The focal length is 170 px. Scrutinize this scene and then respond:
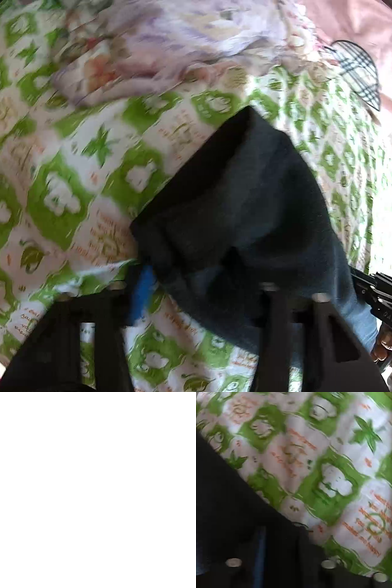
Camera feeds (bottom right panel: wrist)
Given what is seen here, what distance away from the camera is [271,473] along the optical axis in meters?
0.129

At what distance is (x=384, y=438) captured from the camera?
0.096 m

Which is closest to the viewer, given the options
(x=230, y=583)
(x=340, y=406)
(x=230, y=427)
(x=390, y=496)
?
(x=230, y=583)

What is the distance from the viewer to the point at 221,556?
10.0cm

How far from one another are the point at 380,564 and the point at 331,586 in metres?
0.042

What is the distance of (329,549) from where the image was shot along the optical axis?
0.339 ft

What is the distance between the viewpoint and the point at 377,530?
0.092 m

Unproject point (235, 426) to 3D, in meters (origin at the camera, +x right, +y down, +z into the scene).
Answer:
(-0.056, -0.063, 0.154)

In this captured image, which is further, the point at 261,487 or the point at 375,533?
the point at 261,487

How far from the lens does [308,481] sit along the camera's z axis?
0.116 metres

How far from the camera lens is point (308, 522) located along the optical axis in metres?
0.112

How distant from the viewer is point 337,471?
4.29 inches

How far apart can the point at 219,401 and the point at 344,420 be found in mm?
152

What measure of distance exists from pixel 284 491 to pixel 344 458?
4.7 cm

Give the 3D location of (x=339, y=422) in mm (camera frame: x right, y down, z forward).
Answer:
(32, -47, 112)

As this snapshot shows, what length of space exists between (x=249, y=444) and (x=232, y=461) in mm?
22

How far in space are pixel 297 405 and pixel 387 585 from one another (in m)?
0.137

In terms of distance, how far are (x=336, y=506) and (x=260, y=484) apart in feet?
0.196

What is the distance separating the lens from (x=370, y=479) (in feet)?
0.324

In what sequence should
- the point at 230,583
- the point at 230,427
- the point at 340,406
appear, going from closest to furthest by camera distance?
the point at 230,583 → the point at 340,406 → the point at 230,427

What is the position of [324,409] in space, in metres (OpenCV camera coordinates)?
(0.024, -0.060, 0.118)

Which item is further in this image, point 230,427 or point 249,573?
point 230,427

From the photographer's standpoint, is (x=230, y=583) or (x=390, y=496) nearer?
(x=230, y=583)
